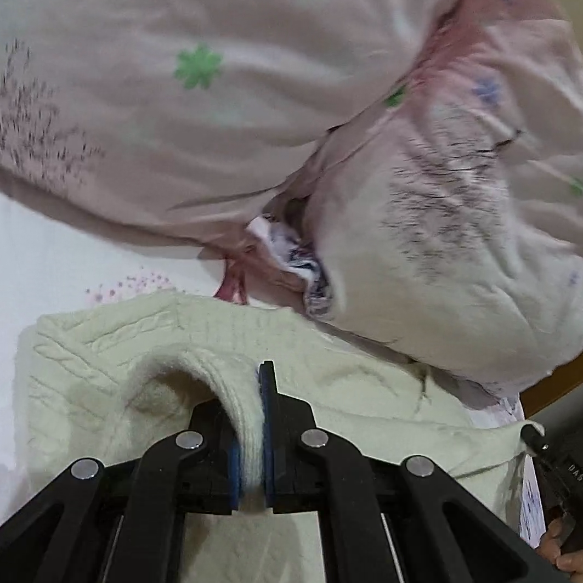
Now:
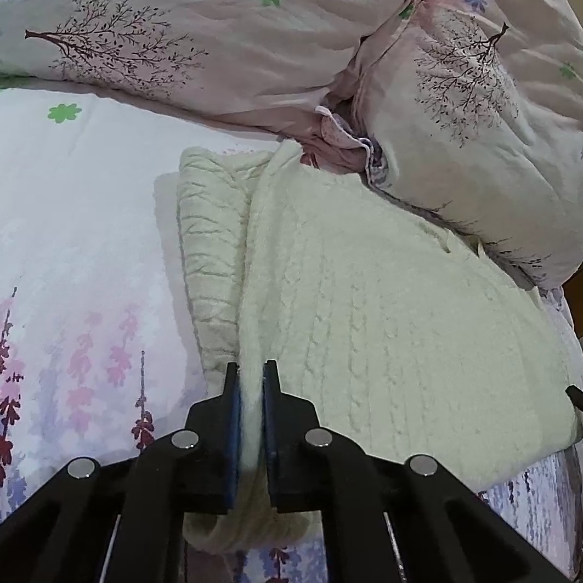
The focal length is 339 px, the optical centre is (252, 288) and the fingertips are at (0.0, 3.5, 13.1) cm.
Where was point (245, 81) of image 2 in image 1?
[152, 192]
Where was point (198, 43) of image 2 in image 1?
[91, 138]
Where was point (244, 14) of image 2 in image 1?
[155, 100]
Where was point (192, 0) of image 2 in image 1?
[87, 77]
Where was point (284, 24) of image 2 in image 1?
[212, 117]
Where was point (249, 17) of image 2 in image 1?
[161, 105]
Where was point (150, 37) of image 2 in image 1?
[36, 124]
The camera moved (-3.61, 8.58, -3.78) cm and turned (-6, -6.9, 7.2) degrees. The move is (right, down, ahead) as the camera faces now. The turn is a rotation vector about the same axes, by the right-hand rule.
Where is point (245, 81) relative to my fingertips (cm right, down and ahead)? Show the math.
In image 1: (152, 192)
Lens distortion: too large to triangulate
Estimated depth ≈ 21.8 cm
Right of the camera ≈ -0.5 cm
Down from the camera ≈ -15.4 cm
From the fingertips = (right, down, depth) - fingertips = (-0.5, -15.4, 21.8) - (0.0, 3.5, 13.1) = (-0.5, -18.9, 8.7) cm
Between the fingers? no
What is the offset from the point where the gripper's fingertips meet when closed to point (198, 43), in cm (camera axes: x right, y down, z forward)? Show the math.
In image 1: (91, 138)
Lens distortion: too large to triangulate
Estimated depth ≈ 18.3 cm
Right of the camera ≈ -3.7 cm
Down from the camera ≈ -16.6 cm
From the fingertips = (right, down, depth) - fingertips = (-3.7, -16.6, 18.3) - (0.0, 3.5, 13.1) = (-3.7, -20.1, 5.2) cm
Between the fingers? no
